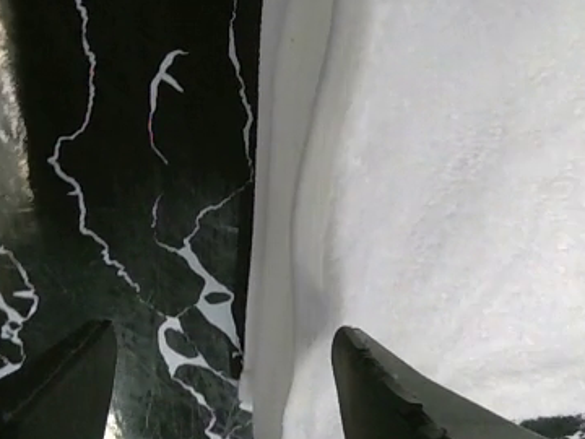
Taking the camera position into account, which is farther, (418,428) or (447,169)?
(447,169)

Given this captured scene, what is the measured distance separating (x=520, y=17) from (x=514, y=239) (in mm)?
59

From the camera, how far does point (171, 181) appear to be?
156 millimetres

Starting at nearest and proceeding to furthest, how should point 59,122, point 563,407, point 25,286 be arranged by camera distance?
1. point 59,122
2. point 25,286
3. point 563,407

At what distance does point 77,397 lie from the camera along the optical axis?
11.0cm

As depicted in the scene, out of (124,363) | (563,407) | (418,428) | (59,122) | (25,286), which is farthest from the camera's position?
(563,407)

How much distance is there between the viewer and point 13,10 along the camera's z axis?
128mm

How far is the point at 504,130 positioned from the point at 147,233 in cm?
9.0

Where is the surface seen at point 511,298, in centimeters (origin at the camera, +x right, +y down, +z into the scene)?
(6.0, 2.2, 17.9)

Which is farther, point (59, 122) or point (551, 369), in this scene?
point (551, 369)

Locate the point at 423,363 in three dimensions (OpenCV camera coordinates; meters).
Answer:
(0.037, 0.041, 0.182)

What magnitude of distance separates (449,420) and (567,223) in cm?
9.9

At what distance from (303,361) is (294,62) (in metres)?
0.075

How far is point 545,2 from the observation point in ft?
0.445

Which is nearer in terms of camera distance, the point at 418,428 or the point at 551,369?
the point at 418,428

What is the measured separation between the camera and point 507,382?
194mm

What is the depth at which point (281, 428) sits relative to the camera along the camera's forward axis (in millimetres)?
171

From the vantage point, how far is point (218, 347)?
0.189m

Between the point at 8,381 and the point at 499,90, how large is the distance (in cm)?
11.7

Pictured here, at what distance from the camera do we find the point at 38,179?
5.82 inches

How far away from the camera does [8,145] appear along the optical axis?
0.142m

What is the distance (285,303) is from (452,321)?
0.047 metres

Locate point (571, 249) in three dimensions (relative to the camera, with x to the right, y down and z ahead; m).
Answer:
(0.074, 0.008, 0.176)
